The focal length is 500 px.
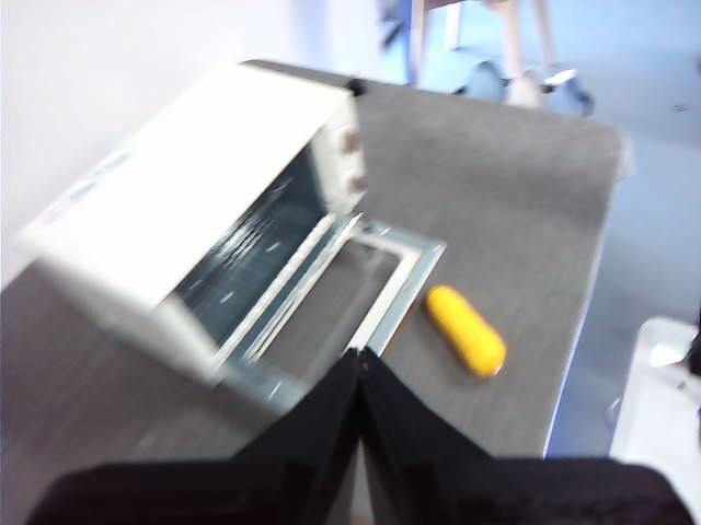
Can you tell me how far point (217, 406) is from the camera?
0.602 meters

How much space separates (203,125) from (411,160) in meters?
0.352

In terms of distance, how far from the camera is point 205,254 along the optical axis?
485 millimetres

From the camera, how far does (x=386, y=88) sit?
0.952m

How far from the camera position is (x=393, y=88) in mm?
949

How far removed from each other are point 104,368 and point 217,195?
0.306 meters

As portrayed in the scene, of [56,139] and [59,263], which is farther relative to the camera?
[56,139]

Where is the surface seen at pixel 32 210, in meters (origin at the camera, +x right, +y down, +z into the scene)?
(-0.492, -0.080, 0.754)

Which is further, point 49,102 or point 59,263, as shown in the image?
point 49,102

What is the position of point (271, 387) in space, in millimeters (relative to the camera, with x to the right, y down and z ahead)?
(-100, 143, 569)

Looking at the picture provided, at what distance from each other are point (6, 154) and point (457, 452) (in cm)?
81.5

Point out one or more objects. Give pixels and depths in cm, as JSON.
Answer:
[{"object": "oven", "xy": [209, 209], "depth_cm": 51.6}]

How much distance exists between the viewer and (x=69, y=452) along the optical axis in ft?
1.937

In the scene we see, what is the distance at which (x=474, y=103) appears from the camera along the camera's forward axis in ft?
2.926

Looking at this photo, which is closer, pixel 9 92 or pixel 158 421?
pixel 158 421

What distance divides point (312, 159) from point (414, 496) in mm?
572

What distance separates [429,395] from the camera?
57.9 centimetres

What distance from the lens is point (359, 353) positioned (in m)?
0.123
